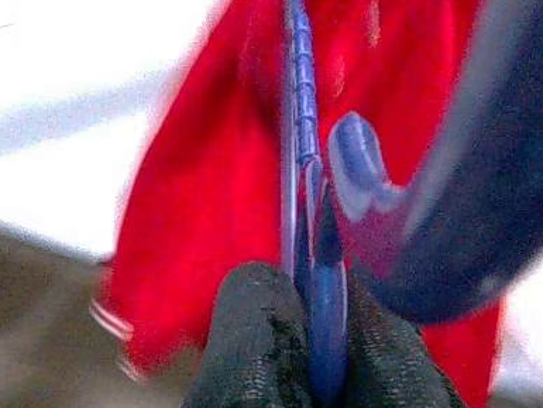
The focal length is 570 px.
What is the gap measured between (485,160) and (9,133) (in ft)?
1.565

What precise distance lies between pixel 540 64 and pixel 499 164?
12 mm

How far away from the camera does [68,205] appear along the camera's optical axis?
15.61 inches

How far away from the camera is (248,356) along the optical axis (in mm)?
65

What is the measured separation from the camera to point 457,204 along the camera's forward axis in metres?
0.069

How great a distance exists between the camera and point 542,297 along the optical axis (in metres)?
0.300

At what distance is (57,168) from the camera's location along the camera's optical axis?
43.7cm

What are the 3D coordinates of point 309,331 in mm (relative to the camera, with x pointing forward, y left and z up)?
(69, -5, -16)

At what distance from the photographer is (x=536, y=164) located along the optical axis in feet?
0.221

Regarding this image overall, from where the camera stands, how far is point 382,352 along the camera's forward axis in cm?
6.6

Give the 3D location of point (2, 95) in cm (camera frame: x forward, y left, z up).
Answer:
(52.7, 24.5, 9.8)

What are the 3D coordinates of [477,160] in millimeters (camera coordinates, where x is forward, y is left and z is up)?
(68, -24, 5)

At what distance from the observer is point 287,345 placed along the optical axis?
67 millimetres

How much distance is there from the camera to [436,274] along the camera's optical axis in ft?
0.215
